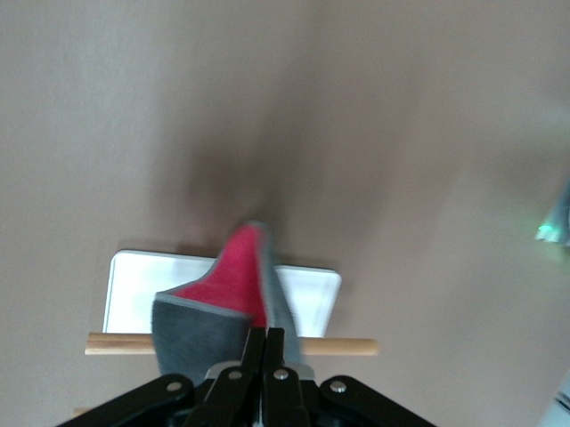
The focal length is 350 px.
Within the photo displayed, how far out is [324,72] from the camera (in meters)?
0.33

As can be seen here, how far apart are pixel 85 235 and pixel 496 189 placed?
0.48 meters

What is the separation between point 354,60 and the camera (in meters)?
0.34

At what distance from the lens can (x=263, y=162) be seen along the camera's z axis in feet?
1.12

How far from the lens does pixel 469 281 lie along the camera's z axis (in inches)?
18.95

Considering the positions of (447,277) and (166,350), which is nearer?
(166,350)

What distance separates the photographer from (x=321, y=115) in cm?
34.4

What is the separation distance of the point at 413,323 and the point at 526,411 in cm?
38.2

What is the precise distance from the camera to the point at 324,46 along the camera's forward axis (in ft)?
1.06

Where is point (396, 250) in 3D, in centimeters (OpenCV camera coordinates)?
(13.4, 4.1, 42.5)

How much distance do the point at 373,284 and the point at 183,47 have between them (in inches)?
13.06

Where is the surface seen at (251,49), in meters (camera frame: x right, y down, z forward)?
(-0.032, -0.150, 0.306)

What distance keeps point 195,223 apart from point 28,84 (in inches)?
6.81

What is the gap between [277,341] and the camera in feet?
0.48

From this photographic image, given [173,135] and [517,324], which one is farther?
[517,324]

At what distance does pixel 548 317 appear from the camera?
56.4 cm

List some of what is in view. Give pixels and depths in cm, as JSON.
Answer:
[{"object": "cloth", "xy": [222, 294], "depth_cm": 21.1}]

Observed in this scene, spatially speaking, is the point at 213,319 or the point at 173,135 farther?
the point at 173,135
